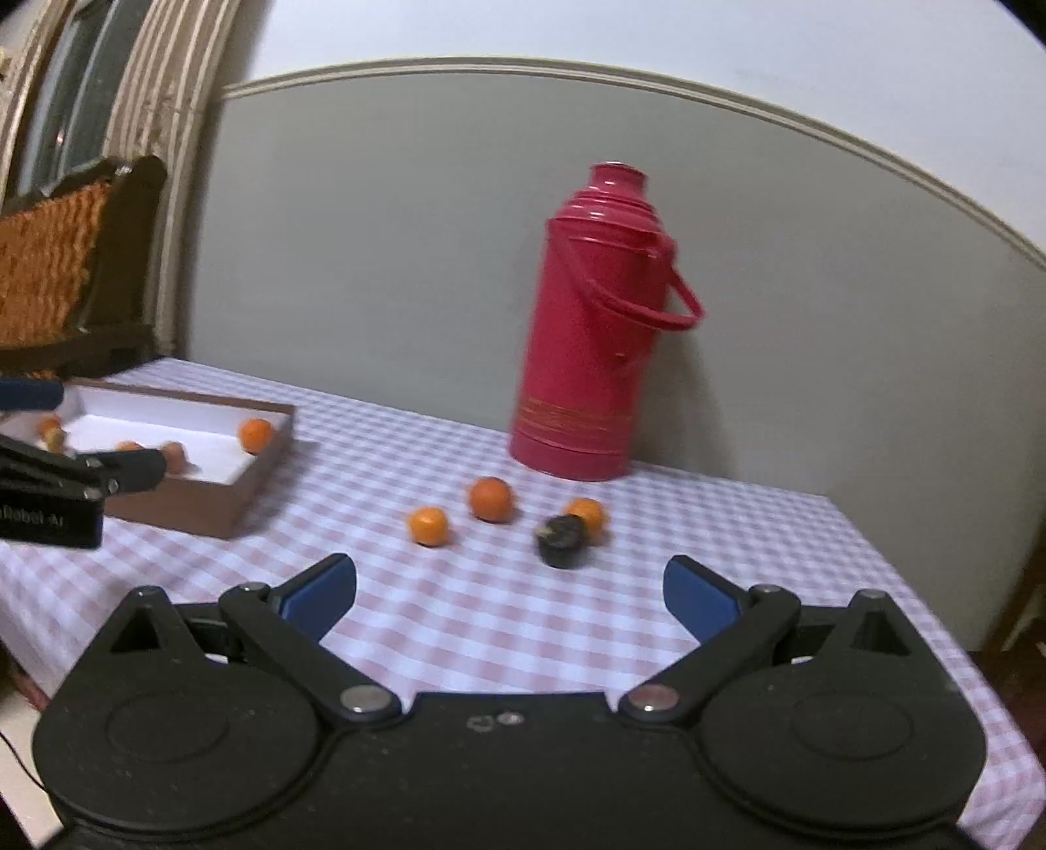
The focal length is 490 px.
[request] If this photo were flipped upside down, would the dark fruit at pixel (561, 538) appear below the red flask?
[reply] no
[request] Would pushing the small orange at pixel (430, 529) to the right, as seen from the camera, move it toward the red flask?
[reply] yes
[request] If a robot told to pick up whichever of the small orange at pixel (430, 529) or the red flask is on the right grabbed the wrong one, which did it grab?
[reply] the small orange
